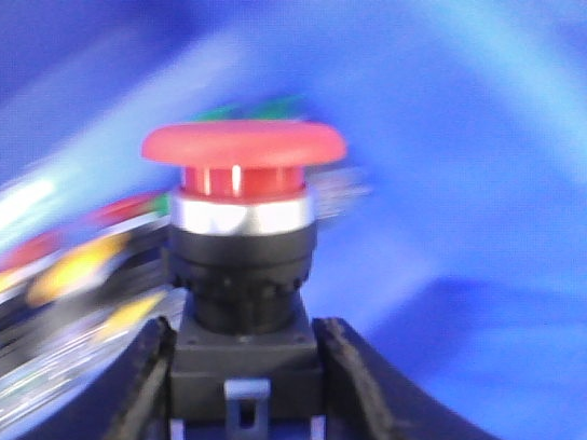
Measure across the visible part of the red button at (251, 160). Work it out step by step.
Actual size ~ 3.3 cm
Edges: (154, 160), (335, 160)
Size in pixels = 335 - 154 = 181 px
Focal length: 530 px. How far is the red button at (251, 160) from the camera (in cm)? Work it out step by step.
Depth = focal length * actual size / size in pixels = 530 * 3.3 / 181 = 9.7 cm
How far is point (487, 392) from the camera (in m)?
0.27
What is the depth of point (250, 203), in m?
0.10
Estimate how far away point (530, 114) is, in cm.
17.6
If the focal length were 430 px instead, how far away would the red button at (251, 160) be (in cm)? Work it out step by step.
Depth = focal length * actual size / size in pixels = 430 * 3.3 / 181 = 7.8 cm
